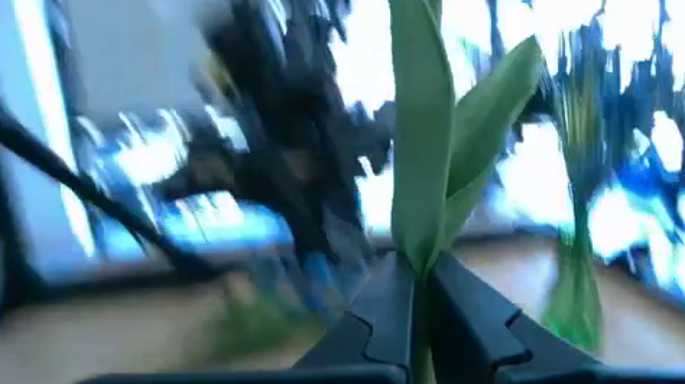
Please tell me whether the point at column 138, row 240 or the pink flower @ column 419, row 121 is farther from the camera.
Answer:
That would be the point at column 138, row 240.
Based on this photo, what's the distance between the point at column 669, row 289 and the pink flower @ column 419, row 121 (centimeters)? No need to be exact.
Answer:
I'd say 53 cm.
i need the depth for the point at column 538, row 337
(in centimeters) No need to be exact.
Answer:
Its depth is about 6 cm.
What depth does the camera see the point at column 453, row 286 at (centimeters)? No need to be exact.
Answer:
It's about 8 cm away.
